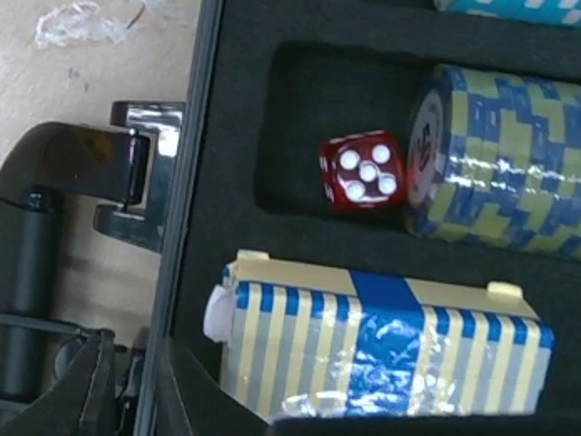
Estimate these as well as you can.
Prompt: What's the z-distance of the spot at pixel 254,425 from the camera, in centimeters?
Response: 9.2 cm

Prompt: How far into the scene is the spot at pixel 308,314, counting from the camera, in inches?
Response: 6.3 in

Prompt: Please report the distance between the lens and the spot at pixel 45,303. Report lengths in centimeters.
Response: 20.4 cm

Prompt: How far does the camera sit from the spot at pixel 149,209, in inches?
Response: 6.8 in

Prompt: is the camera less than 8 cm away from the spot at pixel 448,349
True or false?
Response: False

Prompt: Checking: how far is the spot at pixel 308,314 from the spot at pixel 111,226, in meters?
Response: 0.053 m

